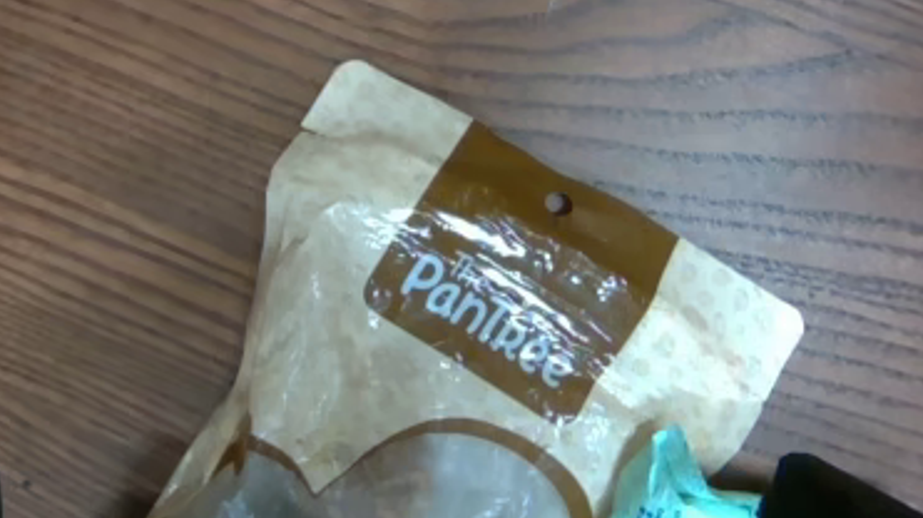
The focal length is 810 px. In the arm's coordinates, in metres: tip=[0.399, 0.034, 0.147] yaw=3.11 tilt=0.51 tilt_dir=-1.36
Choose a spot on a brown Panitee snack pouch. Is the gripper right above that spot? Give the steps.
Brown Panitee snack pouch: at (493, 327)
Going straight down, the gripper lands at: (427, 345)
Offset right in the picture ~ 0.018 m
Offset up in the picture ~ 0.005 m
Picture right, in the arm's axes = (cos(yaw), sin(yaw)) = (cos(3.11), sin(3.11)) = (-1.000, 0.032)
Picture up, in the arm's axes = (-sin(yaw), cos(yaw)) = (-0.032, -1.000)
Move = offset right * picture right + offset up * picture up = 0.018 * (-1.000, 0.032) + 0.005 * (-0.032, -1.000) = (-0.018, -0.004) m
Goal = tip + move = (0.399, 0.034) + (-0.018, -0.004) = (0.381, 0.030) m
Distance to move = sqrt((-0.018)**2 + (-0.004)**2) = 0.018 m
Lined up (within 0.02 m)? 0.018 < 0.02, so yes
